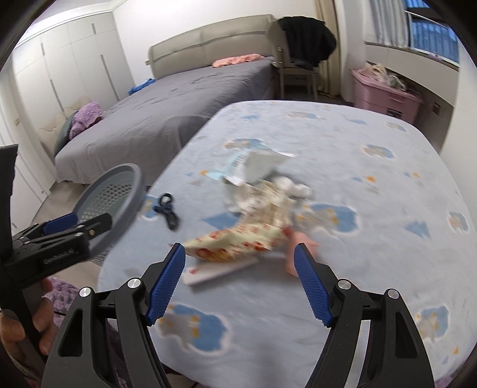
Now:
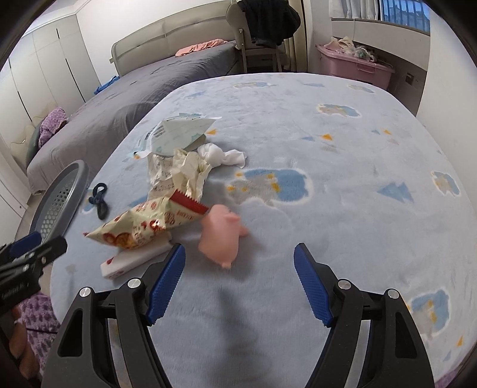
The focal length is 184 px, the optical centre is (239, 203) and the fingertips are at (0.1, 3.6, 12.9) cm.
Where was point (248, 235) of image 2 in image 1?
[317, 257]
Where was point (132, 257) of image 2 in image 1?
[220, 268]
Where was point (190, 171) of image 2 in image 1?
[280, 203]
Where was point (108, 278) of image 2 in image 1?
[188, 286]
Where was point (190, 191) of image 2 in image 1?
[280, 220]
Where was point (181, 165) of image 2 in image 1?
[273, 197]
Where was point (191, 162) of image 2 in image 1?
[280, 195]
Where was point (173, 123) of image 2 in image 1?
[258, 156]
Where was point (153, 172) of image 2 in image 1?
[242, 197]
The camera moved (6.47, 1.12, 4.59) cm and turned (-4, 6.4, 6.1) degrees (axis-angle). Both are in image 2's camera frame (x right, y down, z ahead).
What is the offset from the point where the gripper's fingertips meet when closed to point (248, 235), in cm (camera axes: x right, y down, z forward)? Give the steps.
Same point in image 1: (317, 257)
Lens distortion: too large to triangulate
Depth: about 15.9 cm
Right of the camera = (x - centre x) * depth / focal length = (248 - 239) * 15.9 / 184 = 0.8 cm
Down from the camera = (y - centre y) * depth / focal length = (235 - 203) * 15.9 / 184 = 2.8 cm
Offset = (right, down, depth) - fingertips = (0.8, 2.8, 15.9) - (0.1, 3.6, 12.9) = (0.7, -0.8, 3.0) cm
If I closed now, would that point be between the fingertips? no
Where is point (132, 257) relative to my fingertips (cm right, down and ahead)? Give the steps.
Same point in image 1: (220, 268)
Lens distortion: too large to triangulate
Depth: about 14.5 cm
Right of the camera: about -10.0 cm
Down from the camera: about 5.0 cm
Offset = (right, down, depth) - fingertips = (-10.0, 5.0, 14.5) - (0.1, 3.6, 12.9) = (-10.1, 1.4, 1.6) cm
If I closed now, would that point be between the fingertips? no
